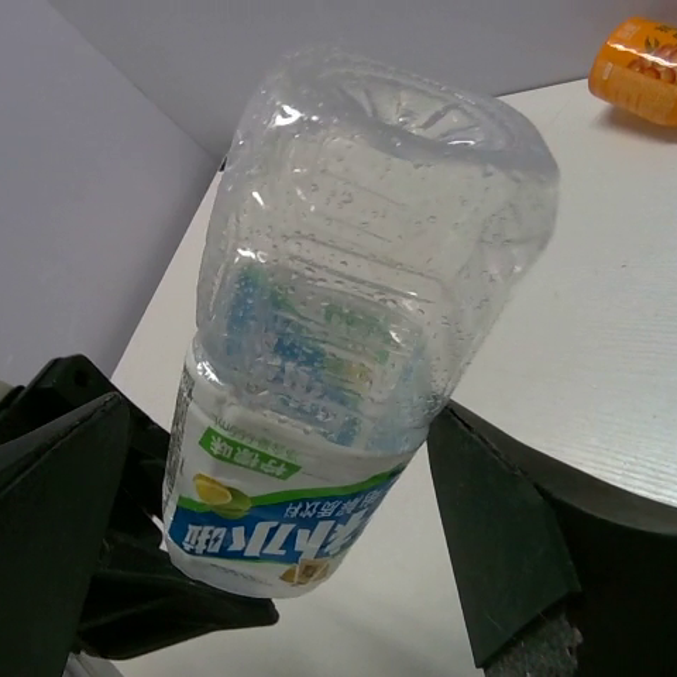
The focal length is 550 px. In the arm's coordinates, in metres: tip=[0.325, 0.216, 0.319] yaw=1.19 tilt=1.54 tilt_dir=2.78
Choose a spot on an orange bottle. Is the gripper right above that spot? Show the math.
Orange bottle: pixel (672, 76)
Going straight down, the gripper lands at: (277, 408)
Error right in the image ~ 0.182 m
Error up in the image ~ 0.334 m
Image right, in the arm's axes = (cos(yaw), sin(yaw)) = (cos(1.19), sin(1.19)) = (0.372, 0.928)
Image up, in the arm's axes = (-sin(yaw), cos(yaw)) = (-0.928, 0.372)
Move = error right * image right + error up * image up = 0.182 * (0.372, 0.928) + 0.334 * (-0.928, 0.372) = (-0.242, 0.293) m
New position = tip + move = (0.325, 0.216) + (-0.242, 0.293) = (0.083, 0.509) m
Length of the move = sqrt((-0.242)**2 + 0.293**2) = 0.380 m
Lined up (within 0.02 m)? 0.380 >= 0.02, so no
